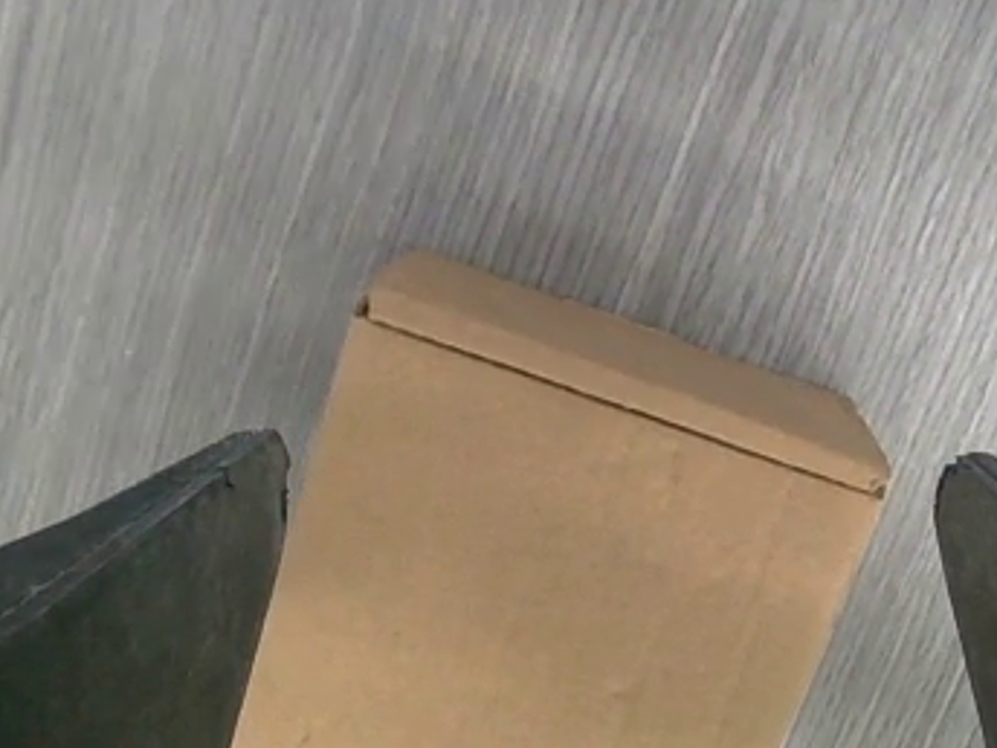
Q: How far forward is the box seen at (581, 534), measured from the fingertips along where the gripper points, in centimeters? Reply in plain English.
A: Ignoring sideways offset, the box seen at (581, 534) is ahead of the fingertips along the tool axis by 1.5 cm.
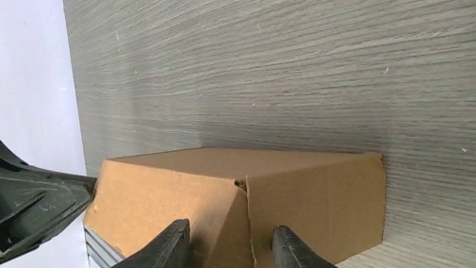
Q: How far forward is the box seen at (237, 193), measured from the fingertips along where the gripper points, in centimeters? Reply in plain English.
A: Ignoring sideways offset, the box seen at (237, 193) is ahead of the fingertips along the tool axis by 0.7 cm.
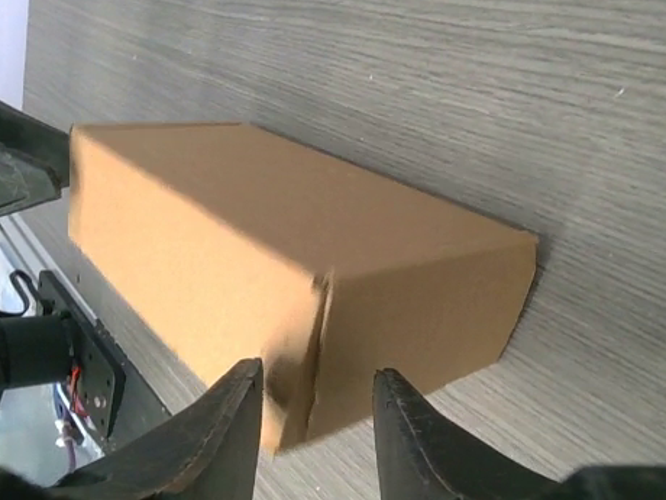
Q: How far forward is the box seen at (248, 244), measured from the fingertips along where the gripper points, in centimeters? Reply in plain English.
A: Ignoring sideways offset, the box seen at (248, 244) is ahead of the fingertips along the tool axis by 2.3 cm.
